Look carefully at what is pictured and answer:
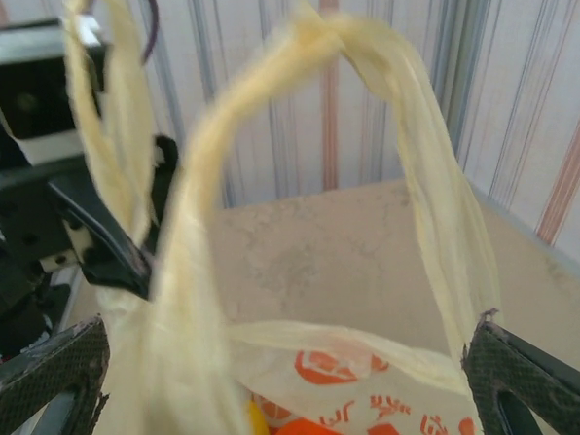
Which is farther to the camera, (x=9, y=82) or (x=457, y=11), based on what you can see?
(x=457, y=11)

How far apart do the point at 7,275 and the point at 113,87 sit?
1.322 ft

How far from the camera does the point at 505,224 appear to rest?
0.654 metres

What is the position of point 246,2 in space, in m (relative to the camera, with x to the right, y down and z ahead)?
(-0.072, -0.359, 0.629)

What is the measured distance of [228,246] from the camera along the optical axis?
25.47 inches

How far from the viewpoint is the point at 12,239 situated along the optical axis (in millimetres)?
193

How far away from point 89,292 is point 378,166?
0.620m

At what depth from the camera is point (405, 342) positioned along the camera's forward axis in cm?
47.1

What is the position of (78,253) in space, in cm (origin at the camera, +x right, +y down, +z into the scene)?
(-11.3, 1.9, 20.3)

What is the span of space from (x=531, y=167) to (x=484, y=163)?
0.117 m

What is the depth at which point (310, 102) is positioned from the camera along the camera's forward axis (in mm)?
747

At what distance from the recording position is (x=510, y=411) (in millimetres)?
80

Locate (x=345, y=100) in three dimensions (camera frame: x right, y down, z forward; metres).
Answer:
(0.111, -0.233, 0.760)

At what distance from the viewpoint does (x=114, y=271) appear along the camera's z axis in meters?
0.193

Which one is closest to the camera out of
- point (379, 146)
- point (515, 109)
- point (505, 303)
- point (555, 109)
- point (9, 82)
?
point (9, 82)

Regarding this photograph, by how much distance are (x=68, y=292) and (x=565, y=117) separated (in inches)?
30.86

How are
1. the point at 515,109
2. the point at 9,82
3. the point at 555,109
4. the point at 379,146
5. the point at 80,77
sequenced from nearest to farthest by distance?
the point at 80,77 → the point at 9,82 → the point at 555,109 → the point at 515,109 → the point at 379,146

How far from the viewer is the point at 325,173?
0.841m

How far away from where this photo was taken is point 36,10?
57.0 cm

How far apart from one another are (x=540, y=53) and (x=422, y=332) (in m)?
0.463

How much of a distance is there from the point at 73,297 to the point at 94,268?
43.9 centimetres

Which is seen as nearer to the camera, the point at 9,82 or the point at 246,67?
the point at 9,82

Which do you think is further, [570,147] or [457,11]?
[457,11]
